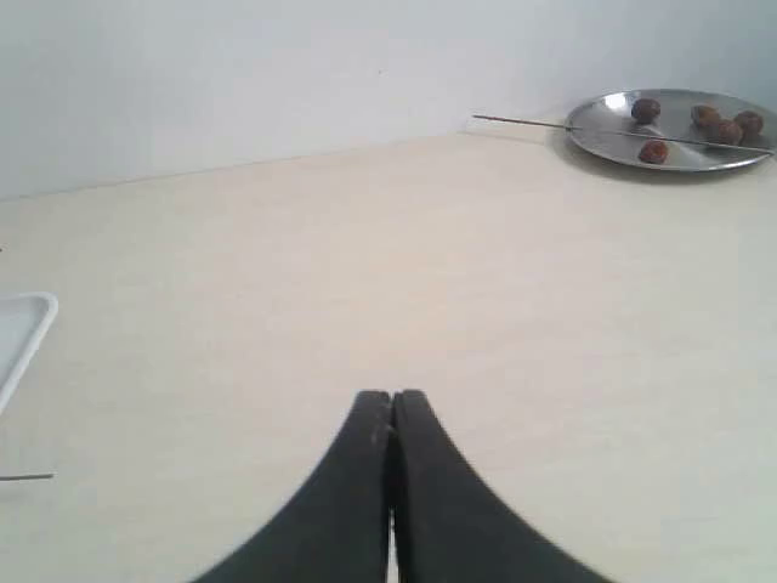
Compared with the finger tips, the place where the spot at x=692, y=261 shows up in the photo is higher.
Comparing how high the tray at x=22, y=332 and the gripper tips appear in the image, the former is higher.
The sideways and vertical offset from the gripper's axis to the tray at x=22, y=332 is 25 centimetres left and 11 centimetres down.
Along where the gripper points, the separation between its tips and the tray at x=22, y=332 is 28 centimetres.
